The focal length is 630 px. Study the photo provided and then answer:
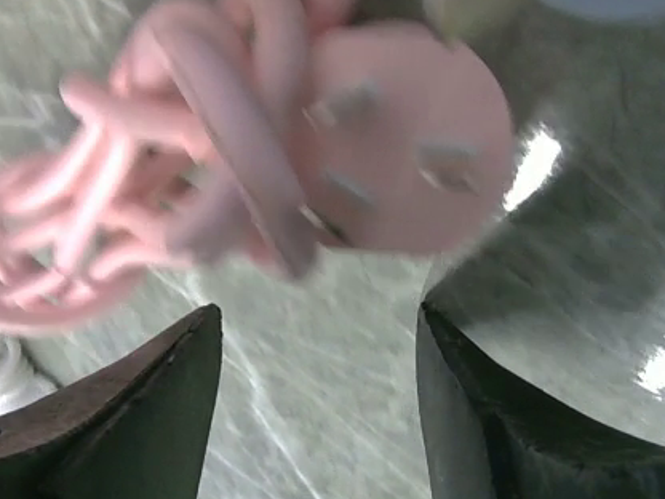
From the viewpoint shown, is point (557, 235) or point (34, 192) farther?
point (34, 192)

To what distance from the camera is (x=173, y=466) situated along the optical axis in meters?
0.109

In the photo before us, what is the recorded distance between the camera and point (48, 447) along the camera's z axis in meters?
0.069

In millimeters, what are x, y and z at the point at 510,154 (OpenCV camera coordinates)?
(25, -13, 87)

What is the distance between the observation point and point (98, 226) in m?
0.142

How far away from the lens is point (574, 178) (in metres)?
0.105

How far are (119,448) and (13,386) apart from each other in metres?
0.329

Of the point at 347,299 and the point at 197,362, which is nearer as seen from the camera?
the point at 197,362

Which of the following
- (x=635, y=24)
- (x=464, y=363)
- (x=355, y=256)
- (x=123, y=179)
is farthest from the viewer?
(x=355, y=256)

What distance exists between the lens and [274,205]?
8.2 centimetres

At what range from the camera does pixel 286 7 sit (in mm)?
88

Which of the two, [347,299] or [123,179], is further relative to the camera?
[347,299]

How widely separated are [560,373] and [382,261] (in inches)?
1.82

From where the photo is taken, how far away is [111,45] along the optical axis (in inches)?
5.74

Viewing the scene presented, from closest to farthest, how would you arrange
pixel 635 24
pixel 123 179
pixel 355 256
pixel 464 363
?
pixel 635 24, pixel 464 363, pixel 123 179, pixel 355 256

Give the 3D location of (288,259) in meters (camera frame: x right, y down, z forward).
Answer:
(-0.006, 0.001, 0.088)

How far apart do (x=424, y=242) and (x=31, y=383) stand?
351mm

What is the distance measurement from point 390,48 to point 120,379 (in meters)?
0.064

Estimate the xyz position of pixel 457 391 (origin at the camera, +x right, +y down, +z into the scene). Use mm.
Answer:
(19, 22, 97)

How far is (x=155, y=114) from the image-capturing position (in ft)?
0.343

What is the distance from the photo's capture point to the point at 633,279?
0.111 metres

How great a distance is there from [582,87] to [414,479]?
0.495ft

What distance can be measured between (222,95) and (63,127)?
4.68 inches
